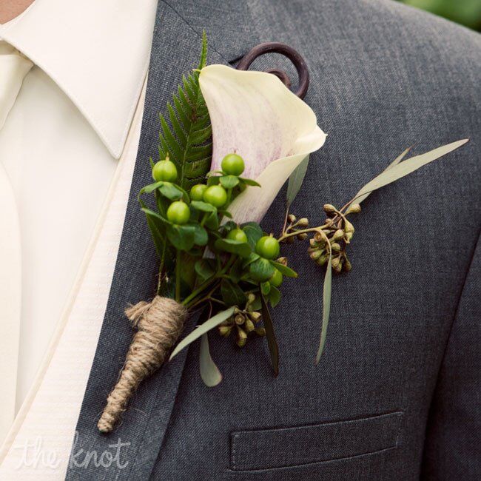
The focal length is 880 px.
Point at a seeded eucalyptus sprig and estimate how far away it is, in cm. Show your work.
Pixel: (338, 221)
Edge pixels: (316, 361), (465, 139)
Span in pixels = √((465 − 316)² + (361 − 139)²) = 267 px
Real span ≈ 16.6 cm
Depth = focal length × real span ÷ span in pixels = 880 × 16.6 ÷ 267 = 54.7 cm
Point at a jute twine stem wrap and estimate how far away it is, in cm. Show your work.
Pixel: (144, 351)
Edge pixels: (103, 432), (171, 299)
Span in pixels = √((171 − 103)² + (432 − 299)²) = 149 px
Real span ≈ 8.9 cm
Depth = focal length × real span ÷ span in pixels = 880 × 8.9 ÷ 149 = 52.6 cm
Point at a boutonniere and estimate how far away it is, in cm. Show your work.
Pixel: (225, 217)
Edge pixels: (109, 431), (284, 87)
Span in pixels = √((284 − 109)² + (431 − 87)²) = 386 px
Real span ≈ 22.2 cm
Depth = focal length × real span ÷ span in pixels = 880 × 22.2 ÷ 386 = 50.6 cm
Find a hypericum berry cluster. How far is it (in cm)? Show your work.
Pixel: (213, 246)
Edge pixels: (163, 160), (263, 333)
Span in pixels = √((263 − 163)² + (333 − 160)²) = 200 px
Real span ≈ 11.3 cm
Depth = focal length × real span ÷ span in pixels = 880 × 11.3 ÷ 200 = 49.7 cm
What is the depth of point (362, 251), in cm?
60.1
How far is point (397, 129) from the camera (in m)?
0.620
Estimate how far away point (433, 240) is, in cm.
61.8
